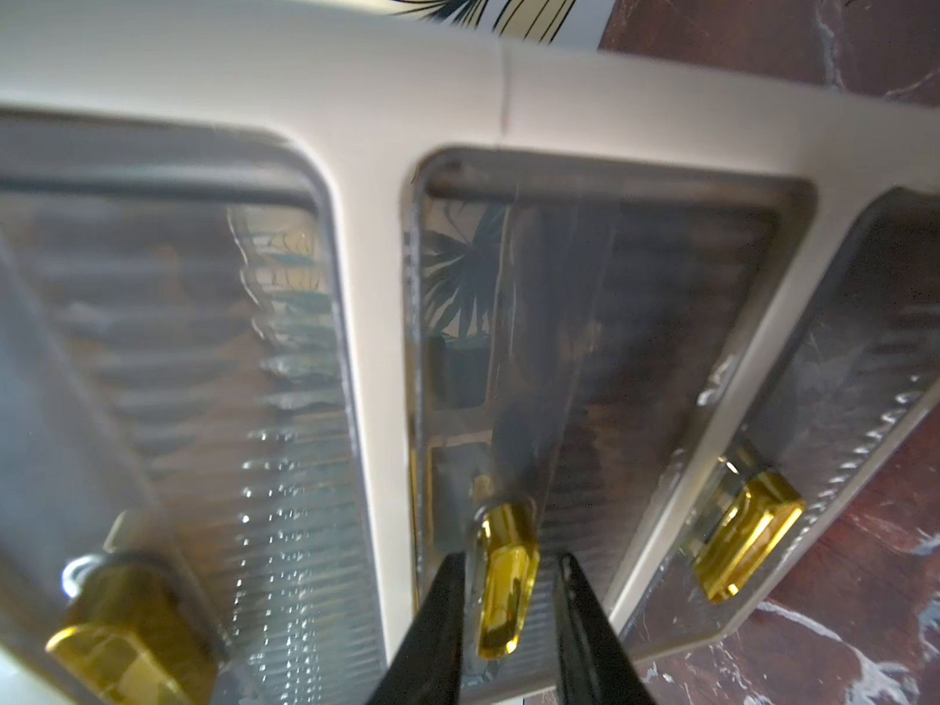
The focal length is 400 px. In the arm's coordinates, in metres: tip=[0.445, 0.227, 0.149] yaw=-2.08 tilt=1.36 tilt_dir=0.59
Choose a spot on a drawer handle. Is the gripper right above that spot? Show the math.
Drawer handle: pixel (503, 586)
Where the gripper would land: (507, 572)
Gap right in the image ≈ 0.008 m
Gap up in the image ≈ 0.001 m
Image right, in the arm's axes = (cos(yaw), sin(yaw)) = (cos(-2.08), sin(-2.08)) = (-0.487, -0.873)
Image up, in the arm's axes = (-sin(yaw), cos(yaw)) = (0.873, -0.487)
Move = gap right × image right + gap up × image up = 0.008 × (-0.487, -0.873) + 0.001 × (0.873, -0.487) = (-0.003, -0.007) m
New position = tip + move = (0.445, 0.227) + (-0.003, -0.007) = (0.442, 0.220) m
Distance to move = √((-0.003)² + (-0.007)²) = 0.008 m
Lined up (within 0.02 m)? 0.008 < 0.02, so yes
